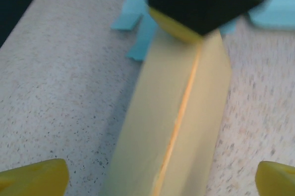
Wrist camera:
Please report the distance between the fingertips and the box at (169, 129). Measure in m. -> 0.029
